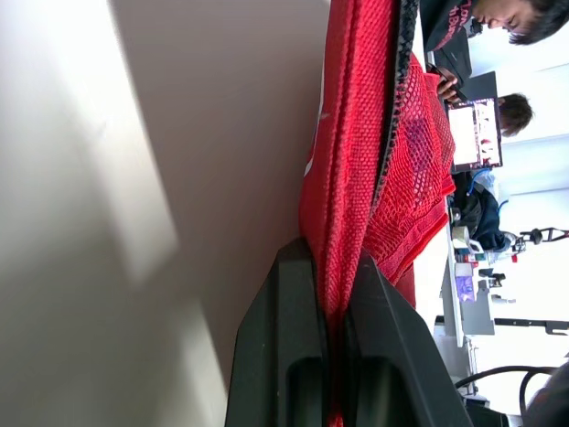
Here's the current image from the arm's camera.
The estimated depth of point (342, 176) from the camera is 0.064 metres.
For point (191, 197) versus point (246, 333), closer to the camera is point (246, 333).
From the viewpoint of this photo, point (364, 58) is 0.064 metres away.
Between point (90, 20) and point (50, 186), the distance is 0.038 metres.
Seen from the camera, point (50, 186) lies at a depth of 0.069 metres.
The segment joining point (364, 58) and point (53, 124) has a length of 0.061 metres.
